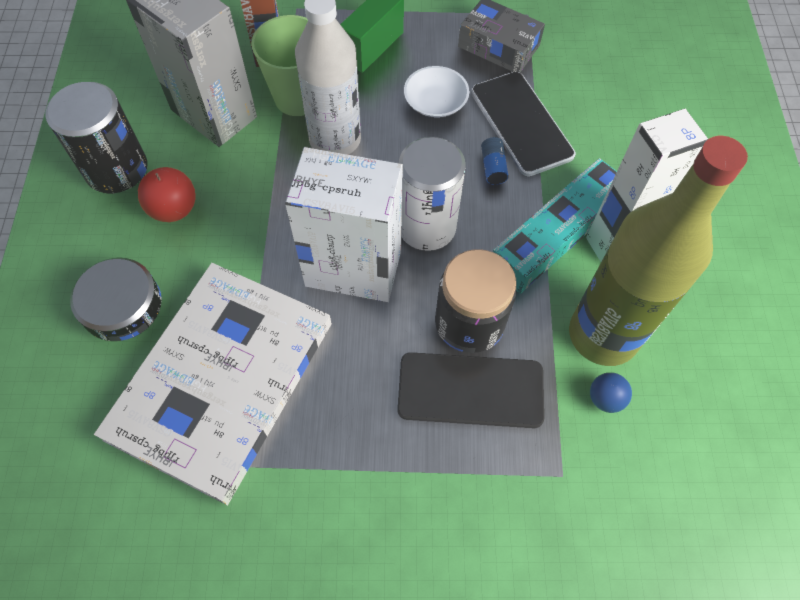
**Question:** Is the camera closer to the surface at <396, 150> than to the box @ <197, 63>?
**Answer:** No.

**Question:** the depth at the book @ <216, 382>?
**Answer:** 0.692 meters.

**Question:** Which is at less depth: the can @ <97, 136> or the surface at <295, 576>?
**Answer:** The surface at <295, 576>.

**Question:** Estimate the true distance between the book @ <216, 382> and the surface at <396, 150>.
**Answer:** 0.353 meters.

**Question:** Which one is more distant from the lens: the surface at <381, 217> or the surface at <742, 270>?
**Answer:** The surface at <742, 270>.

**Question:** What is the distance between the camera and the surface at <558, 164>?
**Answer:** 0.837 meters.

